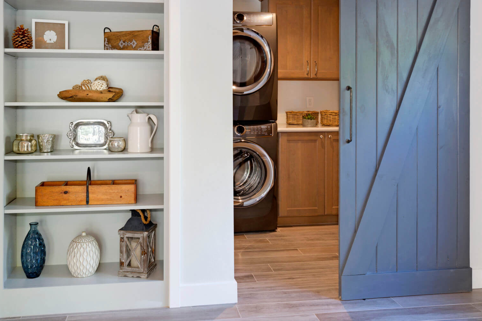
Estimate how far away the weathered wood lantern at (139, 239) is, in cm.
237.3
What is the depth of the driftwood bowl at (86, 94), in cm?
237.5
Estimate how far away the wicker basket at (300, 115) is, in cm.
435.9
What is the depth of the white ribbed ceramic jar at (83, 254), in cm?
235.9
